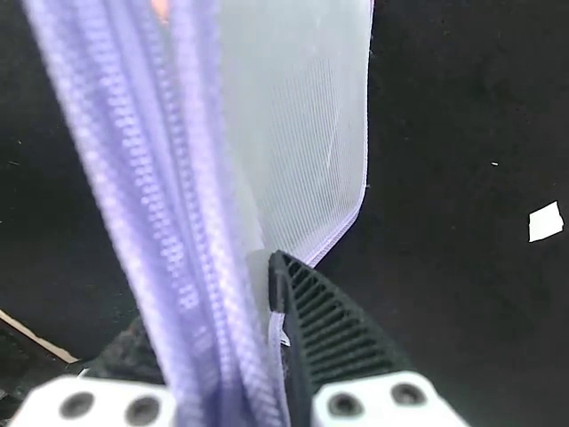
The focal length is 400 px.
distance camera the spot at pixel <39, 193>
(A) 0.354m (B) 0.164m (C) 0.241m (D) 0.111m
C
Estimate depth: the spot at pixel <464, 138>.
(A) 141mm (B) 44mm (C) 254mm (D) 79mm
C
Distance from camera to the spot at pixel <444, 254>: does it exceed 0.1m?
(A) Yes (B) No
A
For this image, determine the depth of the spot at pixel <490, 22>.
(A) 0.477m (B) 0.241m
B
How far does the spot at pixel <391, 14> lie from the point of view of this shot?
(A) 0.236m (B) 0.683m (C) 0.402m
A
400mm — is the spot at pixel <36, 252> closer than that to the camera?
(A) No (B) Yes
B
